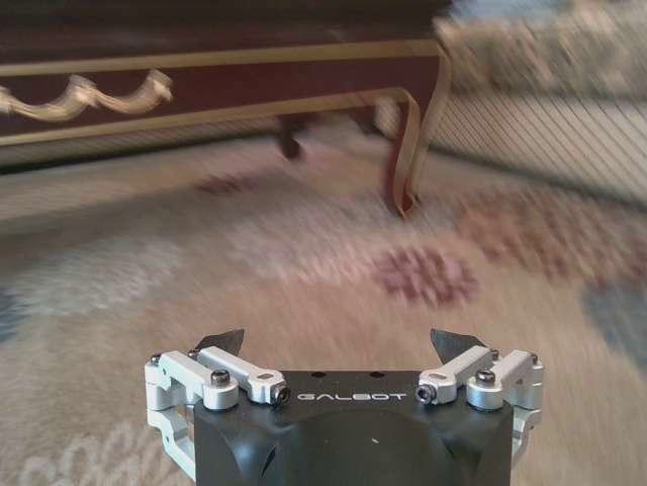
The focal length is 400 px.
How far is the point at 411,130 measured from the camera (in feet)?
3.11

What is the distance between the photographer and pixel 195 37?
2.076ft

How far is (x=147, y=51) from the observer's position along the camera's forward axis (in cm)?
60.6

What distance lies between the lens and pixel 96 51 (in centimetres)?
57.6

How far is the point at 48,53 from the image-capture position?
55.3cm
